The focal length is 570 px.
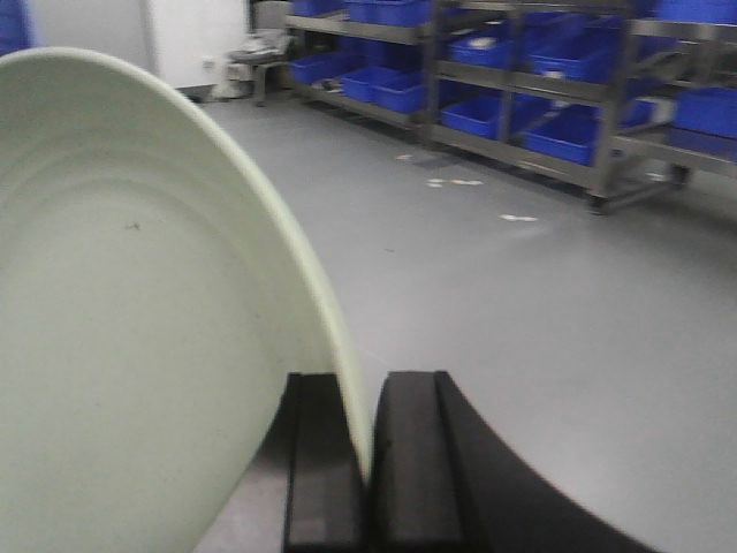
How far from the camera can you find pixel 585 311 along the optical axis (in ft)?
6.441

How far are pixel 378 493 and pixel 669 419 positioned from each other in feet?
5.450

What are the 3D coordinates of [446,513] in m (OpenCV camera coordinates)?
(0.011, 0.035, 0.078)

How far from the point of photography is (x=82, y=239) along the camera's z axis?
0.571 feet

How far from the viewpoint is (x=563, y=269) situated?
2.241 m

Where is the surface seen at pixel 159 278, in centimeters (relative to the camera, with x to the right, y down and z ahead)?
(-5.9, 0.6, 16.4)

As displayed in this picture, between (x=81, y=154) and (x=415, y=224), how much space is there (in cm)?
252.0

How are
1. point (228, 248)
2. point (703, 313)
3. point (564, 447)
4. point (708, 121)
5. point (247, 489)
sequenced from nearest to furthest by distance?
1. point (247, 489)
2. point (228, 248)
3. point (564, 447)
4. point (703, 313)
5. point (708, 121)

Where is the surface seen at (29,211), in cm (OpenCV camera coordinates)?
(-10.5, -1.4, 17.9)

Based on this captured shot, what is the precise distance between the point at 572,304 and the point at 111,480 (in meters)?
2.004

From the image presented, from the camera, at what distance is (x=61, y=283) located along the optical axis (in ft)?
0.582

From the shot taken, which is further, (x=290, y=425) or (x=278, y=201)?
(x=278, y=201)

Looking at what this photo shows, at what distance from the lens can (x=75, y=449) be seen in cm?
17.2

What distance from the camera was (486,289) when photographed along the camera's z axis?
2.117 meters

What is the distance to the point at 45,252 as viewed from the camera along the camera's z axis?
7.02 inches

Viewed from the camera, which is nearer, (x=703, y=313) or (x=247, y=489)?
(x=247, y=489)

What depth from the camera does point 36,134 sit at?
6.70 inches

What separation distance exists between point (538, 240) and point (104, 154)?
2.454 meters

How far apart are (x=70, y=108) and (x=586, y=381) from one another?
1.693 meters

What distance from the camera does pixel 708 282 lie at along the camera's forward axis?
211.0 cm

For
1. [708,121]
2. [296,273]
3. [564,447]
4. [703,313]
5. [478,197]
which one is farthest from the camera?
[478,197]

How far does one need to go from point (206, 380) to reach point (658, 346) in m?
1.892

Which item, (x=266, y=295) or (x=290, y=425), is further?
(x=266, y=295)
